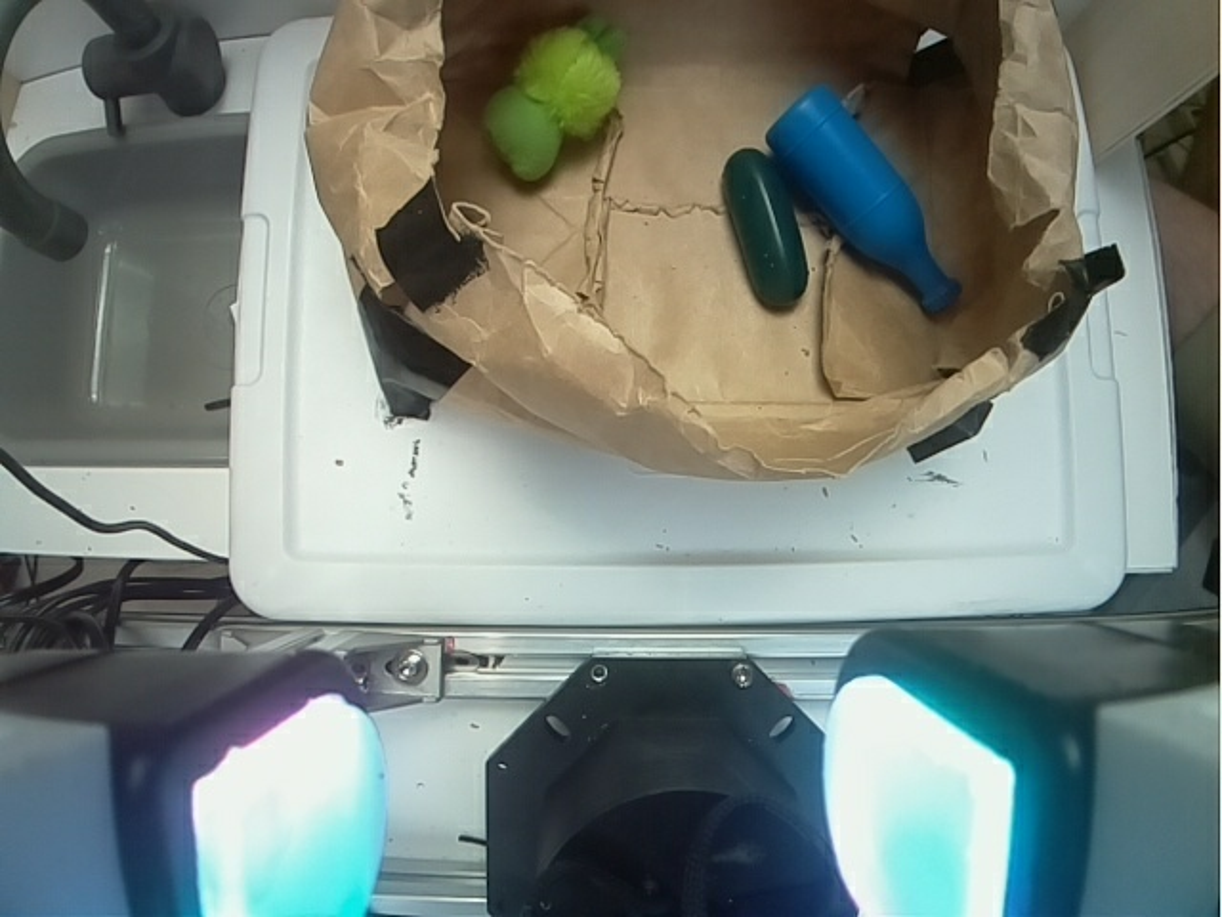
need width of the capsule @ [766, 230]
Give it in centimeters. Roughly 2.7 cm.
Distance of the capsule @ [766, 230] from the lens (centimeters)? Roughly 27.3 cm.
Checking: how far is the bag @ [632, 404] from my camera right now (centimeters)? Roughly 16.4 cm.
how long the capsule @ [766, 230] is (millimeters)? Roughly 75 mm.
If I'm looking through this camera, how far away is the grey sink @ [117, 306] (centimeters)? Roughly 37.8 cm.
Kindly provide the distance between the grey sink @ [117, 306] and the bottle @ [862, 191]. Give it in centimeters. Roughly 42.9 cm.
